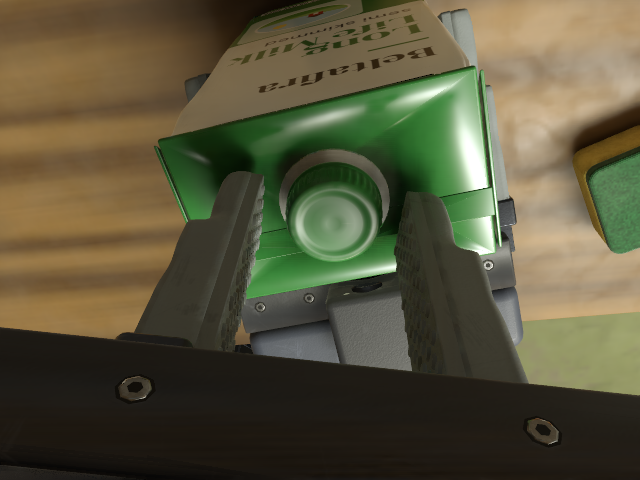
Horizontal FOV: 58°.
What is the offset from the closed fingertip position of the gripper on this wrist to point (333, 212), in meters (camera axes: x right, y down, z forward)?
(0.000, 0.000, -0.010)

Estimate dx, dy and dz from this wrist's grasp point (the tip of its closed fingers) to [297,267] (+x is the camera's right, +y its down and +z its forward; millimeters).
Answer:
(-10, 16, 16)

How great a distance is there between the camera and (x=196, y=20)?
1.072 feet

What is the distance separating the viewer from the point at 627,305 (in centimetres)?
41.8

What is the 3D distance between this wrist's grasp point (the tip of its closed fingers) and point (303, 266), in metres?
0.024

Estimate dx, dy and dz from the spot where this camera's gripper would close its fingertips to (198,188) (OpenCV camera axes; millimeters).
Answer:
(-39, -7, 4)

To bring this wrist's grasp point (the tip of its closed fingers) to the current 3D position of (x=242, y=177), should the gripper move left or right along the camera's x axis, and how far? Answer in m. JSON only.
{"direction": "left", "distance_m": 0.024}

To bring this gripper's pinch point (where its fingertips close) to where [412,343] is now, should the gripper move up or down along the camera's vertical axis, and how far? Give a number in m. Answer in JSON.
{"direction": "down", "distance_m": 0.031}

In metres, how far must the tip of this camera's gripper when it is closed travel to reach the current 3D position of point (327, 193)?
0.014

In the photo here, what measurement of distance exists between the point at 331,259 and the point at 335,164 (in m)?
0.026

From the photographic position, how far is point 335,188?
0.150 m

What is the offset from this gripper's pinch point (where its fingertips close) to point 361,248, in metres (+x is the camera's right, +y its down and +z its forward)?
(0.008, 0.010, -0.005)

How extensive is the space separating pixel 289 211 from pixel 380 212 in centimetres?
2.5

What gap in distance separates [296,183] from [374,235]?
26 millimetres

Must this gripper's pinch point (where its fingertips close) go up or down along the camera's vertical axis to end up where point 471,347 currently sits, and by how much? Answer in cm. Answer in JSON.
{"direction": "down", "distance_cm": 2.7}

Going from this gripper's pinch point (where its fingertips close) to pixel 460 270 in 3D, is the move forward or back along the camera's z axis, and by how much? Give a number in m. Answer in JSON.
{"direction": "back", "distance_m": 0.039}

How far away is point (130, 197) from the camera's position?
1.270 ft

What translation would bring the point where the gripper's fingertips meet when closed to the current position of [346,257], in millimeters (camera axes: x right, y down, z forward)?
(4, 13, -3)

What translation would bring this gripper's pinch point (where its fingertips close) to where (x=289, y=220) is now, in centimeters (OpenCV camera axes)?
(-1.1, 0.2, -0.8)

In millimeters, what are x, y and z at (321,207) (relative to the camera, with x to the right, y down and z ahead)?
(0, -9, 153)
